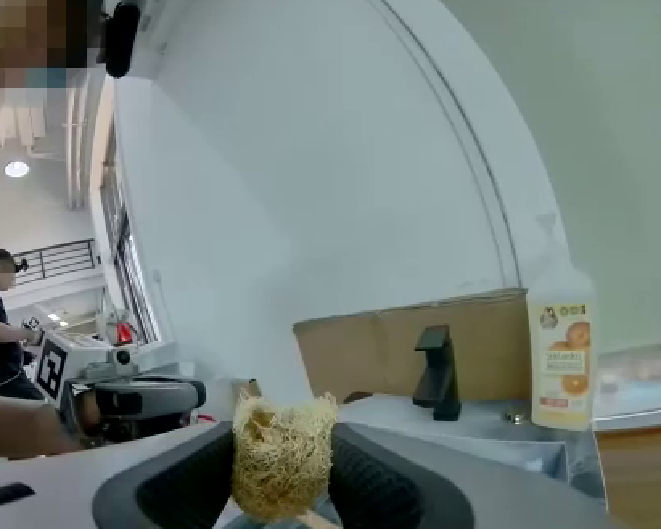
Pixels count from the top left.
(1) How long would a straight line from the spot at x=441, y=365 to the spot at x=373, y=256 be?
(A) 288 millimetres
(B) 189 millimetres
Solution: A
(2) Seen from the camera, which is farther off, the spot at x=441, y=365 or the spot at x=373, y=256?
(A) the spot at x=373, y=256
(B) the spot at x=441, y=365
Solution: A
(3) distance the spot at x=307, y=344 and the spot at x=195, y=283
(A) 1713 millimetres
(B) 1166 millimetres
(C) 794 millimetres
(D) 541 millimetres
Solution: C
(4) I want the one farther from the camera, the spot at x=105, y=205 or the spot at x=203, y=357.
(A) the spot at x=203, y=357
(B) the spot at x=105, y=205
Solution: B
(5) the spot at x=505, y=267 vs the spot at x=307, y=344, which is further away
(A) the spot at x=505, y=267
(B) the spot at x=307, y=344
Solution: B
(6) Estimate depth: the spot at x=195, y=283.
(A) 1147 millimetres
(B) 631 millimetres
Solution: A
